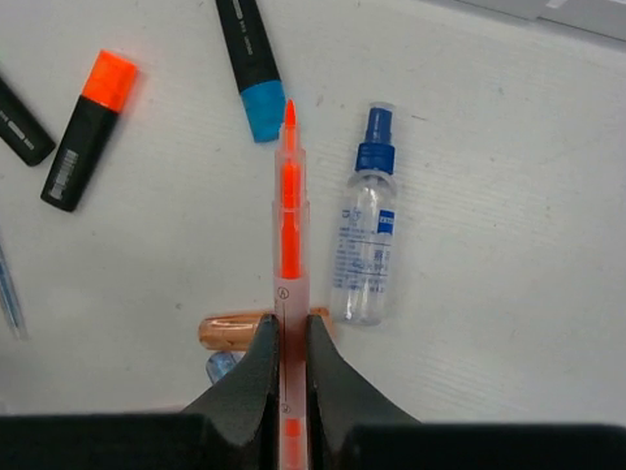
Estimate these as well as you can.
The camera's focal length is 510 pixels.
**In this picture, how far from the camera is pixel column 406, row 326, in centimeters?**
About 32 centimeters from the camera.

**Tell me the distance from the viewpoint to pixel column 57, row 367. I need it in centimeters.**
I'd say 33 centimeters.

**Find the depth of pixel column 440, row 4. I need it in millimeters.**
Depth: 324 millimeters.

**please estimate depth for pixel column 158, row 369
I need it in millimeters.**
Somewhere near 330 millimeters.

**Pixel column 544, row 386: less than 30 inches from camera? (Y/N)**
Y.

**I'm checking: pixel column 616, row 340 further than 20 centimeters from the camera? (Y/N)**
Y.

